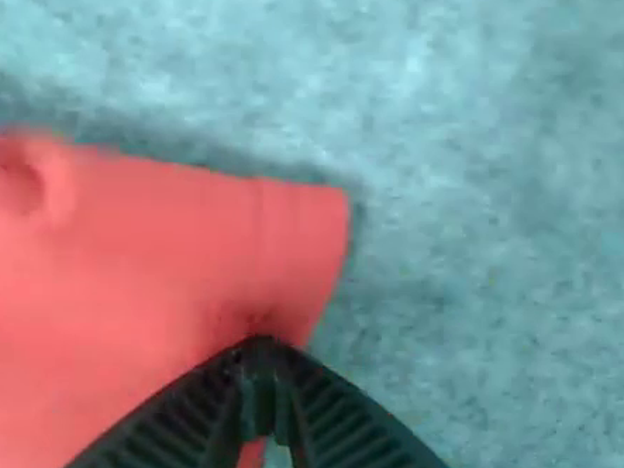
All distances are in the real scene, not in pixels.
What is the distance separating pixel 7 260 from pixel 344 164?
0.196 feet

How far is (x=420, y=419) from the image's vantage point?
126 millimetres

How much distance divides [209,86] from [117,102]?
16 mm

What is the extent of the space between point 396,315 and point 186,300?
40 millimetres

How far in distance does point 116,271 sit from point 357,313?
45 millimetres

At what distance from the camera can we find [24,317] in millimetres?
108

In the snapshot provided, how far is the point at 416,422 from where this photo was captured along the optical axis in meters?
0.126

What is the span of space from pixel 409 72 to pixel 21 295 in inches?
3.07

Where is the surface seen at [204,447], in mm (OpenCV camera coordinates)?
(-16, 33, 97)

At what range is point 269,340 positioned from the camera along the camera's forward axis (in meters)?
0.117

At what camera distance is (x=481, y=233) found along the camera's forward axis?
12.3 cm

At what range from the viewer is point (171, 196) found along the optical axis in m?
0.107

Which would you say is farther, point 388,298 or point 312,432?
point 388,298

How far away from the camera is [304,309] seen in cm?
11.5

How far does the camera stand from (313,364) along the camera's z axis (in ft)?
0.369

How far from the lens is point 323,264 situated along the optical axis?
11.3cm

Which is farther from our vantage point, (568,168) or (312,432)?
(568,168)

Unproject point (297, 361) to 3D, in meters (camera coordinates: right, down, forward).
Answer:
(-0.003, 0.023, 0.113)

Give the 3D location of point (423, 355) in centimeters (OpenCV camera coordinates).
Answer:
(2.2, 2.4, 12.4)

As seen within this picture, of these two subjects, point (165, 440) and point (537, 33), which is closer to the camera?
point (165, 440)
